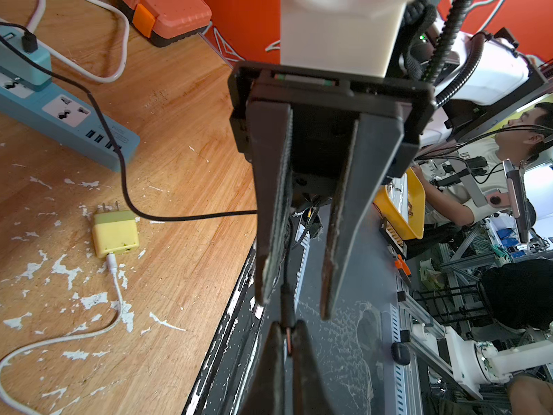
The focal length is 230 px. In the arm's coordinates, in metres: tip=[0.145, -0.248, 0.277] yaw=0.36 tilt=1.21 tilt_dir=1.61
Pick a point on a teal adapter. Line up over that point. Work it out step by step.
Teal adapter: at (16, 62)
Spot straight below the gripper: (136, 362)
Offset right in the picture ≈ -0.212 m
Offset up in the picture ≈ 0.240 m
Picture right, in the arm's axes = (cos(yaw), sin(yaw)) = (cos(0.36), sin(0.36)) = (0.936, 0.352)
Picture up, in the arm's axes = (-sin(yaw), cos(yaw)) = (-0.352, 0.936)
Move = offset right * picture right + offset up * picture up = -0.212 * (0.936, 0.352) + 0.240 * (-0.352, 0.936) = (-0.283, 0.150) m
New position = tip + move = (0.145, -0.248) + (-0.283, 0.150) = (-0.138, -0.098) m
Length of the move = sqrt((-0.283)^2 + 0.150^2) = 0.320 m
Lined up before moving (within 0.02 m)? 0.320 >= 0.02, so no
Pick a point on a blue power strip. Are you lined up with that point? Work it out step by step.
Blue power strip: at (58, 114)
Spot straight below the gripper: (136, 362)
Offset right in the picture ≈ -0.171 m
Offset up in the picture ≈ 0.227 m
Picture right, in the arm's axes = (cos(yaw), sin(yaw)) = (cos(0.36), sin(0.36)) = (0.936, 0.352)
Picture up, in the arm's axes = (-sin(yaw), cos(yaw)) = (-0.352, 0.936)
Move = offset right * picture right + offset up * picture up = -0.171 * (0.936, 0.352) + 0.227 * (-0.352, 0.936) = (-0.240, 0.152) m
New position = tip + move = (0.145, -0.248) + (-0.240, 0.152) = (-0.095, -0.096) m
Length of the move = sqrt((-0.240)^2 + 0.152^2) = 0.284 m
Lined up (within 0.02 m)? 0.284 >= 0.02, so no
